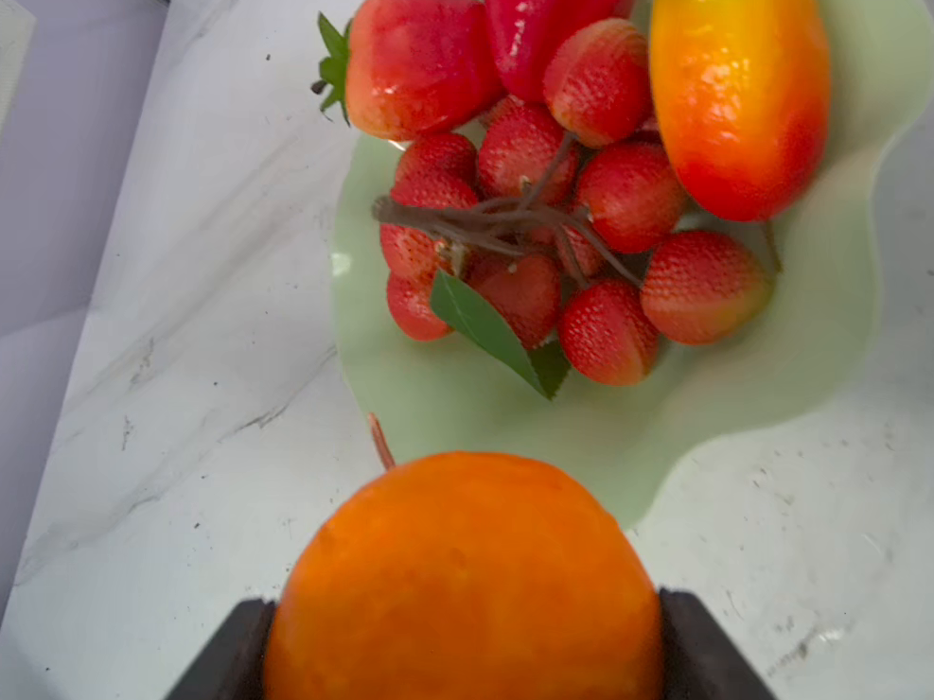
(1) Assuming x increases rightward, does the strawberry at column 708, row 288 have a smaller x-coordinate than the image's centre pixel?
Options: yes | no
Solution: no
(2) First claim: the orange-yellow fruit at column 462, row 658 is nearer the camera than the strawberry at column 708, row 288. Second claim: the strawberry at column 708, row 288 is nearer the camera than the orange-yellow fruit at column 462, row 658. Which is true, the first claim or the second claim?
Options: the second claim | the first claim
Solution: the first claim
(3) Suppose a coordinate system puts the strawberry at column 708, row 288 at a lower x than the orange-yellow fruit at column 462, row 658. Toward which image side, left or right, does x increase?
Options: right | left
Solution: left
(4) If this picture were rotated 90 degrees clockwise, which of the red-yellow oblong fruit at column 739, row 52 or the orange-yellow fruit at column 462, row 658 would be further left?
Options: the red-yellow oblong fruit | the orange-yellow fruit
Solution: the orange-yellow fruit
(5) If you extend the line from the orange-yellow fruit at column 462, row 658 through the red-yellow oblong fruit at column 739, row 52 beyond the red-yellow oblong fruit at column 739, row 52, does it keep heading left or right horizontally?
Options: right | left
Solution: right
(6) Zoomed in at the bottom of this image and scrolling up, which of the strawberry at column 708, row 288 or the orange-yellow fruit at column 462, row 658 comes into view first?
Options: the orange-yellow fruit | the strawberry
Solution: the orange-yellow fruit
